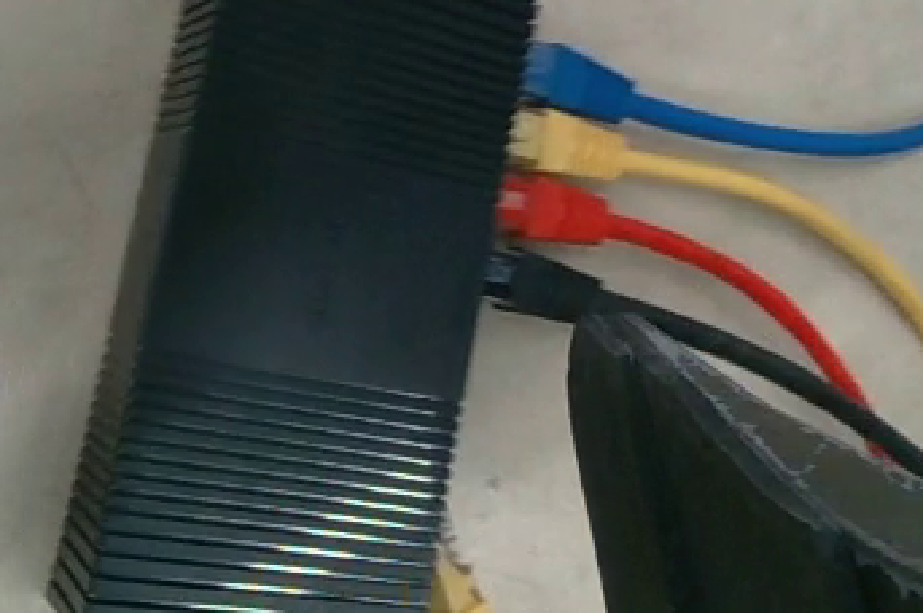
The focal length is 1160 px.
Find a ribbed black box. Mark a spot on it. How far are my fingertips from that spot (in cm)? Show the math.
Where the fingertips would meet: pixel (299, 334), depth ≈ 14.8 cm
Ribbed black box: pixel (270, 444), depth ≈ 20.7 cm
Forward = object depth - fingertip depth = 20.7 - 14.8 = 5.9 cm
Right of the fingertips ≈ -0.8 cm
Down from the fingertips ≈ 3.0 cm
Straight-line distance = √(forward² + right² + down²) = √(5.9² + (-0.8)² + 3.0²) = 6.7 cm
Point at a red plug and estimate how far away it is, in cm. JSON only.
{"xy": [547, 213], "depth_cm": 24.4}
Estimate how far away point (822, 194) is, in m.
0.298
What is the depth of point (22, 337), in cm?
21.6
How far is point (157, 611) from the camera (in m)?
0.197
